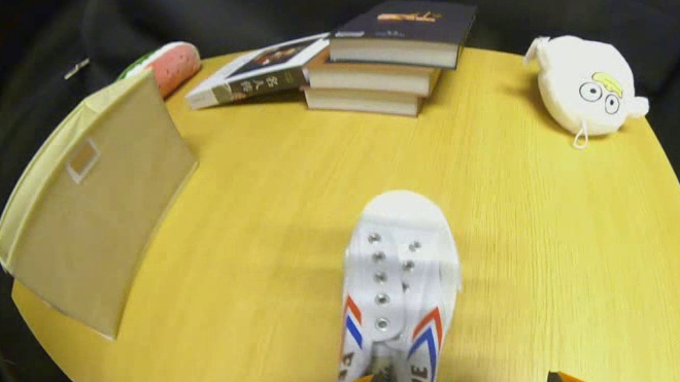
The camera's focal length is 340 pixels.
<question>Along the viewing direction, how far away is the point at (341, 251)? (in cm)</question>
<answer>31.1 cm</answer>
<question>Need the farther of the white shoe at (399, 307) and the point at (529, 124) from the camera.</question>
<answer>The point at (529, 124)</answer>
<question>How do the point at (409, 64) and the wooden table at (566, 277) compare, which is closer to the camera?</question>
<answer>The wooden table at (566, 277)</answer>
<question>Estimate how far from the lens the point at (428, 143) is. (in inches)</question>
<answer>15.8 in</answer>
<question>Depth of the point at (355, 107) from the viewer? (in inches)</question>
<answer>18.4 in</answer>
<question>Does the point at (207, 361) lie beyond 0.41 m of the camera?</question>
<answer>Nope</answer>
